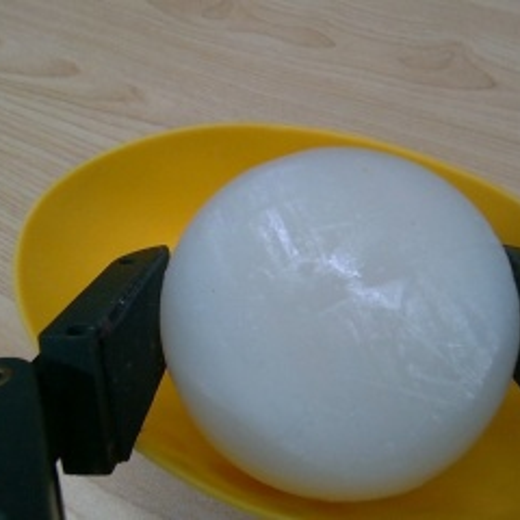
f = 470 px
Is the width of the white ball above 110 mm? Return a boolean.
false
need distance the white ball at pixel (x=341, y=300) to the yellow chick-faced bowl at pixel (x=118, y=209)
approximately 69 mm
